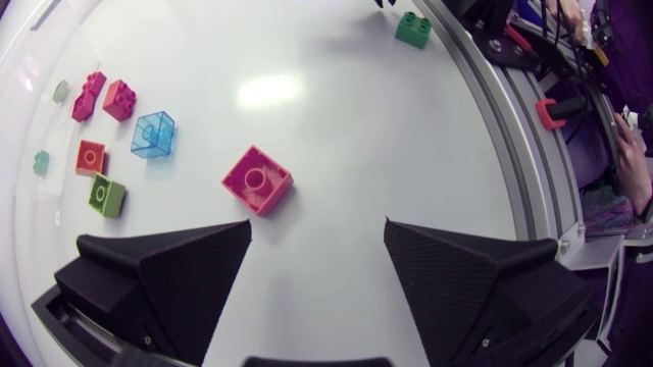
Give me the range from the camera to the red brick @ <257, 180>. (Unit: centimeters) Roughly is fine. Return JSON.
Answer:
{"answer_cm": 14}
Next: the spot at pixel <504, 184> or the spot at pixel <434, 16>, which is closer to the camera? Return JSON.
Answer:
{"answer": "spot at pixel <504, 184>"}
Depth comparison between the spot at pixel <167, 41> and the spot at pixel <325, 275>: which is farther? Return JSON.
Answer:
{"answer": "spot at pixel <167, 41>"}
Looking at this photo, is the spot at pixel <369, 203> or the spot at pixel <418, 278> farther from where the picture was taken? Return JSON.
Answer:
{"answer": "spot at pixel <369, 203>"}
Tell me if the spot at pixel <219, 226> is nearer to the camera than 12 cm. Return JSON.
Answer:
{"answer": true}
